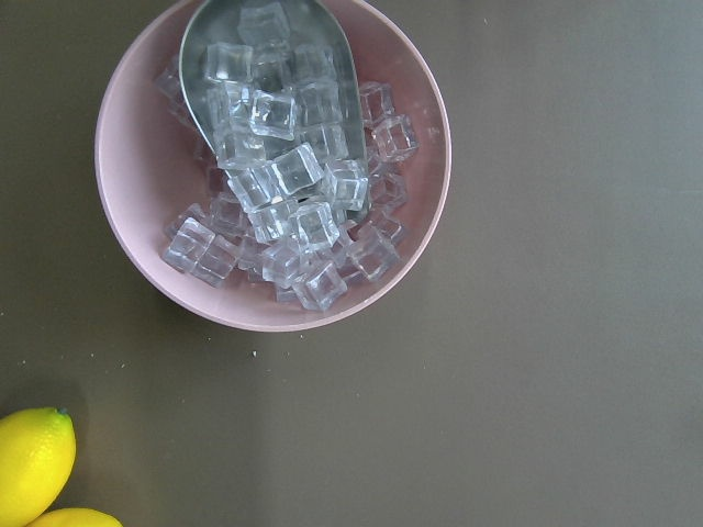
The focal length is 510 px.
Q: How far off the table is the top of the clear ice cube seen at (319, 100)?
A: ~91 millimetres
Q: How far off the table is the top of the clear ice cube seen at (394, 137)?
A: ~58 millimetres
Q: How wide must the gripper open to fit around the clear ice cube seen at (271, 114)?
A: ~27 millimetres
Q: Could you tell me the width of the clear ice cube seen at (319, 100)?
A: ~23 millimetres
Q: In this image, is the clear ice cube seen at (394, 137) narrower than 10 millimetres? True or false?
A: false
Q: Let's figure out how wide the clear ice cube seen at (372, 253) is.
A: ~25 millimetres
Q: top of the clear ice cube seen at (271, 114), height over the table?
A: ~90 millimetres
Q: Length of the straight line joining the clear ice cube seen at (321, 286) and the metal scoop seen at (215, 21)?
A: ~160 millimetres
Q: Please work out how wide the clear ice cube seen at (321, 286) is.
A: ~28 millimetres
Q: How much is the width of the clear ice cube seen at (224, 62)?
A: ~25 millimetres
